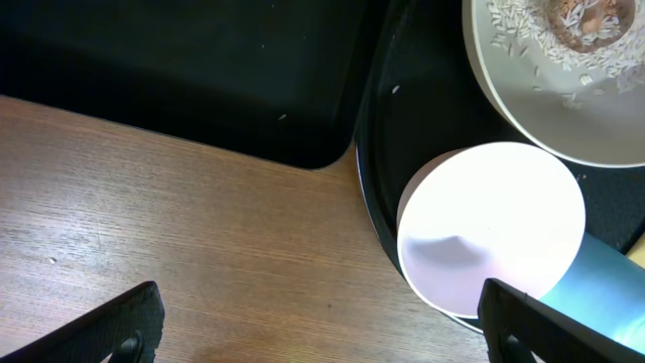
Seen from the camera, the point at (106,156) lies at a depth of 23.6 centimeters.
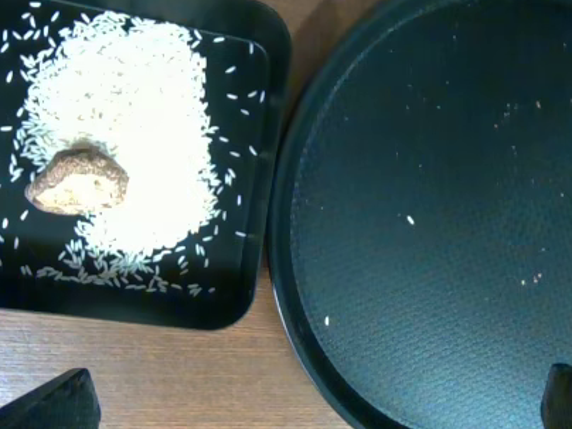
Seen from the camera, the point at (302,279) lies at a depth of 31.0 centimeters.
